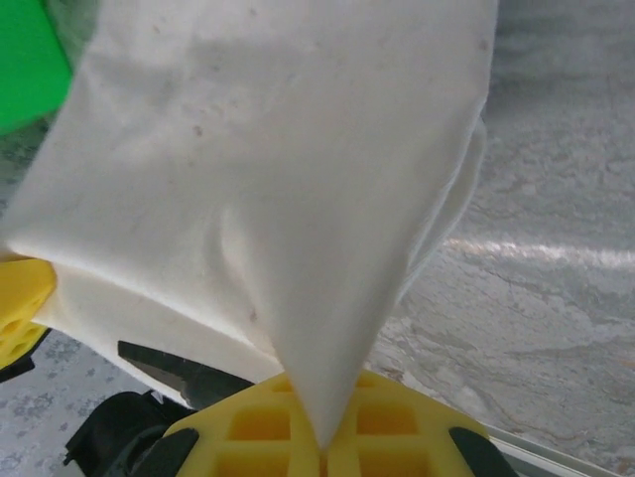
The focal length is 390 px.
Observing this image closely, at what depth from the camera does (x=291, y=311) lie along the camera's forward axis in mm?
87

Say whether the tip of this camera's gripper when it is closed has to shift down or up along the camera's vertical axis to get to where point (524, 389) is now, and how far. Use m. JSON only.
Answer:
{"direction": "down", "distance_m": 0.039}

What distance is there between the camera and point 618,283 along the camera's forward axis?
145 mm

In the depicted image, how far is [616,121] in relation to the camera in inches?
4.97

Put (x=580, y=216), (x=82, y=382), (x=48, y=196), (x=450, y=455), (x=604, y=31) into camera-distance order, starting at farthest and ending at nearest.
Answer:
1. (x=82, y=382)
2. (x=48, y=196)
3. (x=580, y=216)
4. (x=604, y=31)
5. (x=450, y=455)

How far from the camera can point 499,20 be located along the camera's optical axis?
0.444 ft

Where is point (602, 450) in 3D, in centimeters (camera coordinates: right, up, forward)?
(13.0, -9.7, 17.6)

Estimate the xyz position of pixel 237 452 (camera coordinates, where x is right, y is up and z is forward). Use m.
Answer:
(-0.012, -0.032, 0.058)

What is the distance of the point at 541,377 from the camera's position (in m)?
0.182

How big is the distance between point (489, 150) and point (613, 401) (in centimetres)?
12.0

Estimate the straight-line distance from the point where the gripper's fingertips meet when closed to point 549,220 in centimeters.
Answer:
11.6

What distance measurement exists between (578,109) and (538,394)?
13.3 centimetres

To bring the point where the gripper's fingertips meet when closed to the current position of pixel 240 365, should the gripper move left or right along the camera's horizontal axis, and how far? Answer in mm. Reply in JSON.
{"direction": "left", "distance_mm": 25}

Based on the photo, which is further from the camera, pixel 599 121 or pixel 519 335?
pixel 519 335

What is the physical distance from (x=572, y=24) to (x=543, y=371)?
0.144 metres

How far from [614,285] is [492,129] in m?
0.075

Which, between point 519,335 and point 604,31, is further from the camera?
point 519,335

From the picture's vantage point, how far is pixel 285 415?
0.232 feet

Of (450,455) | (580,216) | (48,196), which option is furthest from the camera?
(48,196)

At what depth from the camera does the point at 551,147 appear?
5.57 inches

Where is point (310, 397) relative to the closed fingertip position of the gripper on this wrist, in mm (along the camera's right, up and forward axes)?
(-3, 4, -17)

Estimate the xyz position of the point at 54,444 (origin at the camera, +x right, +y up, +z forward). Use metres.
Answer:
(-0.409, -0.317, 0.593)

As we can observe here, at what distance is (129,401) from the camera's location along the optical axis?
0.374 m

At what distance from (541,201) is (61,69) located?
0.444 meters

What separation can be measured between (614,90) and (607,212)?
0.136ft

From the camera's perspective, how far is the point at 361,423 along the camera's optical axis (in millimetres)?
71

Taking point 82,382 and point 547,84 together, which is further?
point 82,382
